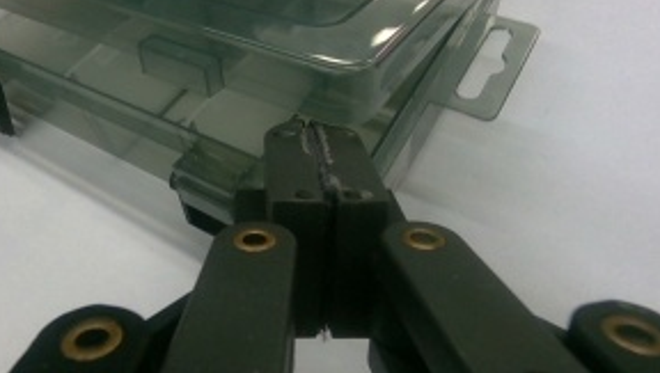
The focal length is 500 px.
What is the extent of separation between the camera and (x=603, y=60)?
0.194 metres

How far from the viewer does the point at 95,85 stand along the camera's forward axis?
147 mm

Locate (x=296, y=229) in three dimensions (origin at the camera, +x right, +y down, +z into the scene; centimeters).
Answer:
(-0.6, 0.7, 8.4)

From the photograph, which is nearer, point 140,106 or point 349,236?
point 349,236

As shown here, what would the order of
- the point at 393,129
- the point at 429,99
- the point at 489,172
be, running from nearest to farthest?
the point at 393,129, the point at 429,99, the point at 489,172

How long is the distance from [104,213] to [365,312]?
113 millimetres

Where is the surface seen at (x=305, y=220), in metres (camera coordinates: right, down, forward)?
(-0.004, 0.006, 0.084)

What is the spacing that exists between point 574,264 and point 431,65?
67 millimetres

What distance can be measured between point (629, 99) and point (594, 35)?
0.035m

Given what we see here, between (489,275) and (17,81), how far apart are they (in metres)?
0.167

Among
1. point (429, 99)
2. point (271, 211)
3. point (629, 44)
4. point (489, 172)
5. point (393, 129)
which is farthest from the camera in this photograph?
point (629, 44)

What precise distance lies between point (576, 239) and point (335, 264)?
95 mm

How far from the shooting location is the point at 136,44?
11.2 centimetres

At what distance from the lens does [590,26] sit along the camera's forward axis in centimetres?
20.5

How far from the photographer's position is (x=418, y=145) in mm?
159

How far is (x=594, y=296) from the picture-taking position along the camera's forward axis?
141 millimetres

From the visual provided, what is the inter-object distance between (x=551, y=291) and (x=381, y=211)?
3.15 inches

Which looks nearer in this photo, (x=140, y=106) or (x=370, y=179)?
(x=370, y=179)

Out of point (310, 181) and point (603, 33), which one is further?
point (603, 33)

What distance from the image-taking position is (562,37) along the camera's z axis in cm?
20.2

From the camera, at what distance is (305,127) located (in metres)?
0.112

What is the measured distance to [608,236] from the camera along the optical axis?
0.150 metres

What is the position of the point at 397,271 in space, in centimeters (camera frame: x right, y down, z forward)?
(0.9, 1.2, 7.3)
